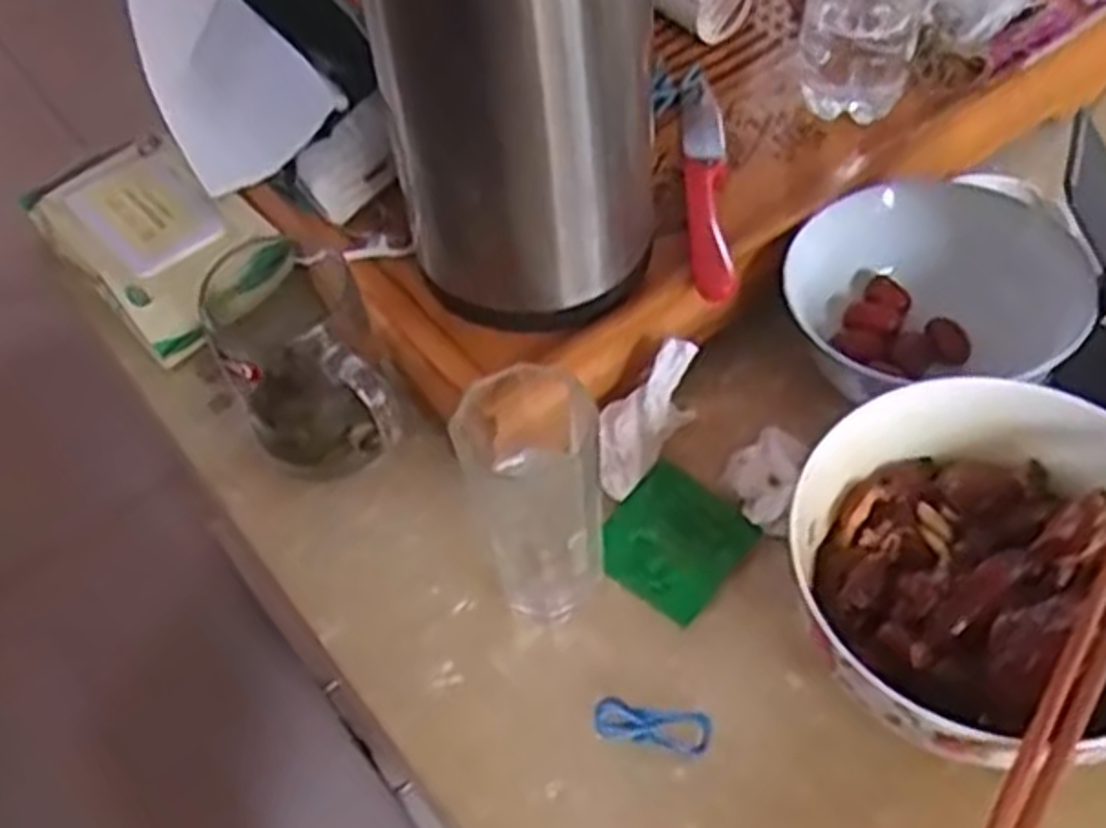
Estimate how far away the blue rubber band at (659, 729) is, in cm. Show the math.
Edges: (592, 717), (711, 738)
True size across the view ~ 5.4 cm
Size in the image = sqrt((711 - 592)**2 + (738 - 717)**2) = 121 px
Focal length ~ 1120 px
Distance from the camera = focal length * true size / size in the image = 1120 * 5.4 / 121 = 50.0 cm
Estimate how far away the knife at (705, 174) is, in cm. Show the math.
Edges: (696, 76), (715, 304)
True size across the view ~ 12.7 cm
Size in the image = sqrt((715 - 696)**2 + (304 - 76)**2) = 229 px
Distance from the camera = focal length * true size / size in the image = 1120 * 12.7 / 229 = 62.1 cm
